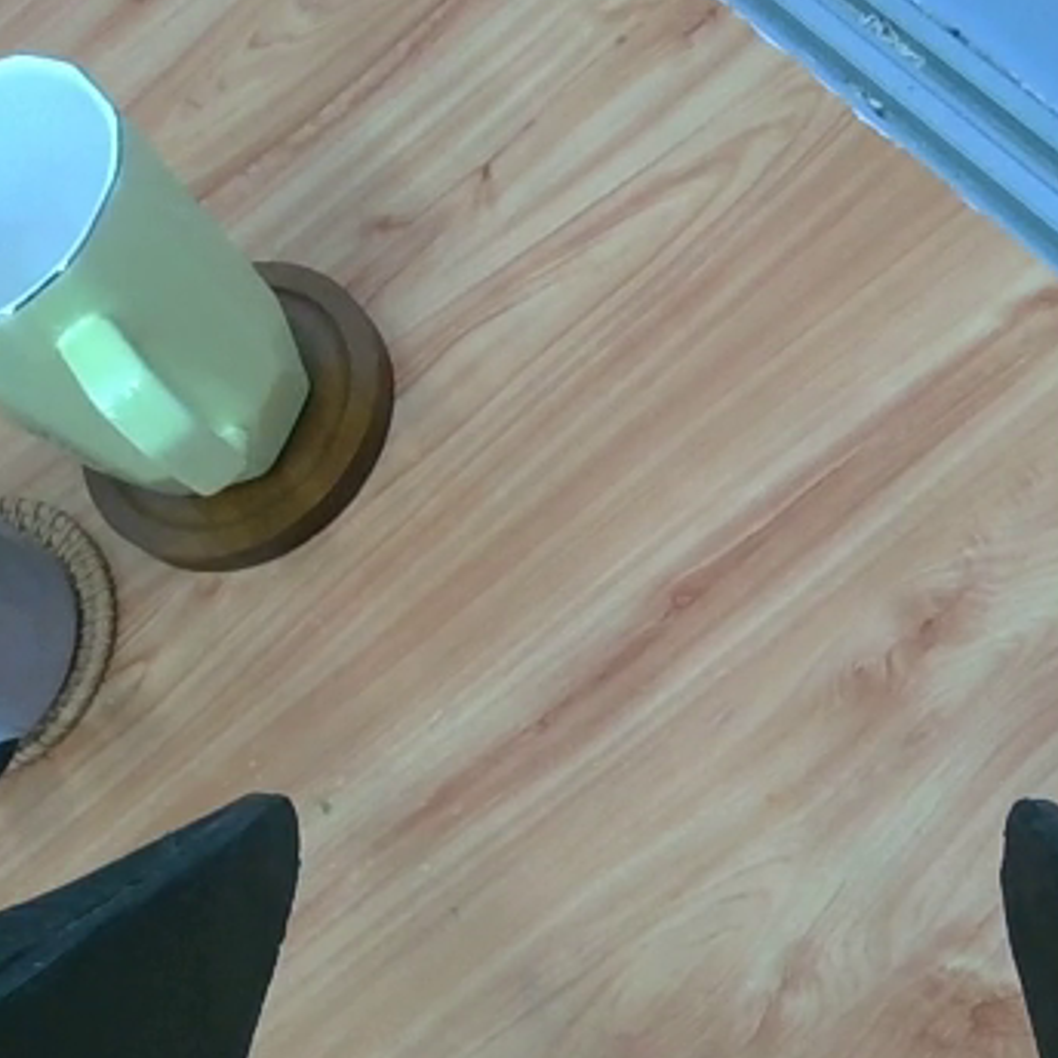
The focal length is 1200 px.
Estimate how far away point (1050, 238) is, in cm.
37.7
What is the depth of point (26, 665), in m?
0.357
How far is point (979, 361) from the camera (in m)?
0.351
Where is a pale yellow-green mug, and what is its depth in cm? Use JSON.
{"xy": [16, 244], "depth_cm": 29.9}
